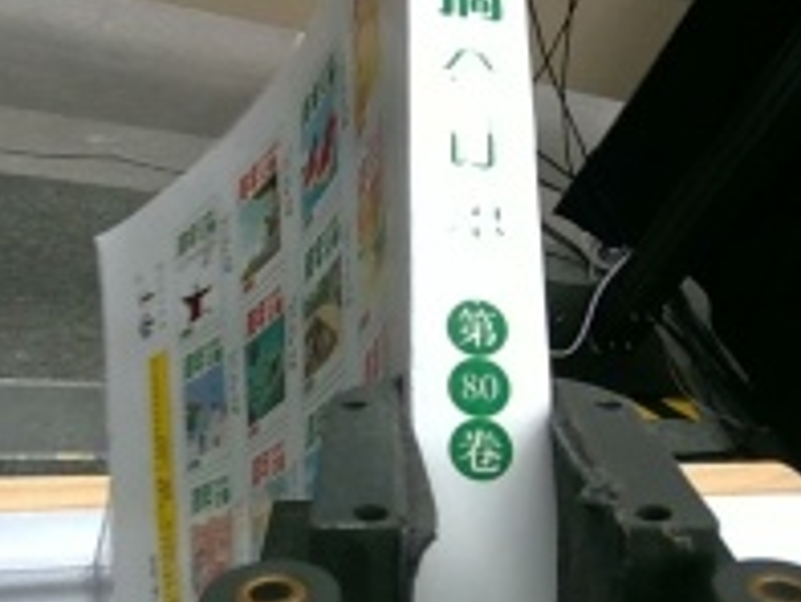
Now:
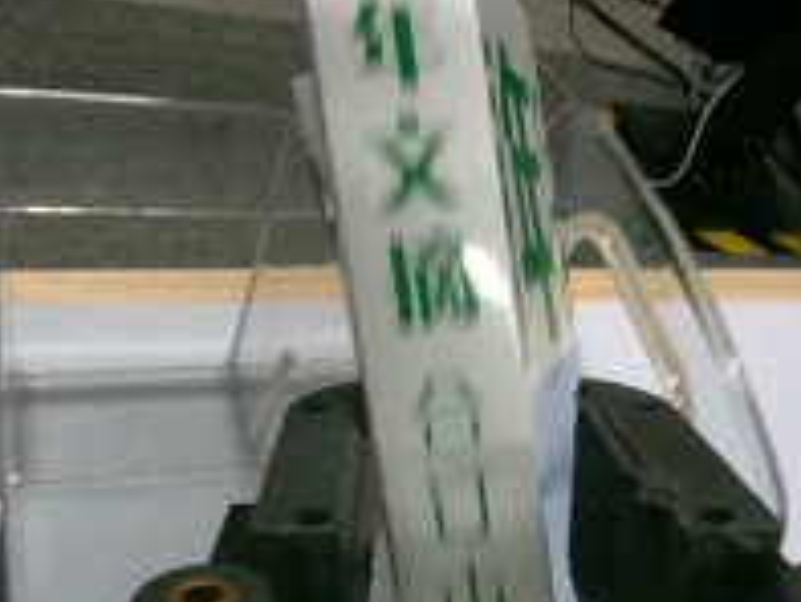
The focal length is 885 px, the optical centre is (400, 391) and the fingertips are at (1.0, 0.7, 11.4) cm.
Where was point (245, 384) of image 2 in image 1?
[104, 584]
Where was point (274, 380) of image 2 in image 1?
[126, 582]
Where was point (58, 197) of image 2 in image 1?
out of view
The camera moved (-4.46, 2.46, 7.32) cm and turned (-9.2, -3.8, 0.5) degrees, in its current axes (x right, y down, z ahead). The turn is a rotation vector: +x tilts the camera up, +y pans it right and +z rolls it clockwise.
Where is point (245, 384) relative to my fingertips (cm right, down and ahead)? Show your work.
Match in image 1: (104, 584)
Lens distortion: small
Corrected for the turn = (104, 584) rotated by (9.2, 3.8, -0.5) degrees = (175, 439)
Disparity in x = 175 − 245 = -70 px
Pixels from centre = 175 − 400 = -225 px
Depth = (focal length × move right − pixels from centre × move ahead) / disparity = (885 × (-4.46) − (-225) × 7.32) / (-70) = (-3947.1 − (-1647)) / (-70) = -2300.1 / (-70) = 32.9 cm
Right of the camera = (x − centre x) × depth / focal length = (245 − 400) × 32.9 / 885 = -5.8 cm
Down from the camera = (y − centre y) × depth / focal length = (384 − 391) × 32.9 / 885 = -0.3 cm
From the fingertips = (right, down, depth) − fingertips = (-5.8, -0.3, 32.9) − (1.0, 0.7, 11.4) = (-6.8, -1.0, 21.5) cm
Would closing now pinch that exact spot? no
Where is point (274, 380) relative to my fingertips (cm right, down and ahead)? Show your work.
Match in image 1: (126, 582)
Lens distortion: small
Corrected for the turn = (126, 582) rotated by (9.2, 3.8, -0.5) degrees = (195, 437)
Disparity in x = 195 − 274 = -79 px
Pixels from centre = 195 − 400 = -205 px
Depth = (focal length × move right − pixels from centre × move ahead) / disparity = (885 × (-4.46) − (-205) × 7.32) / (-79) = (-3947.1 − (-1500.6)) / (-79) = -2446.5 / (-79) = 31.0 cm
Right of the camera = (x − centre x) × depth / focal length = (274 − 400) × 31.0 / 885 = -4.4 cm
Down from the camera = (y − centre y) × depth / focal length = (380 − 391) × 31.0 / 885 = -0.4 cm
From the fingertips = (right, down, depth) − fingertips = (-4.4, -0.4, 31.0) − (1.0, 0.7, 11.4) = (-5.4, -1.1, 19.6) cm
Would closing now pinch that exact spot? no
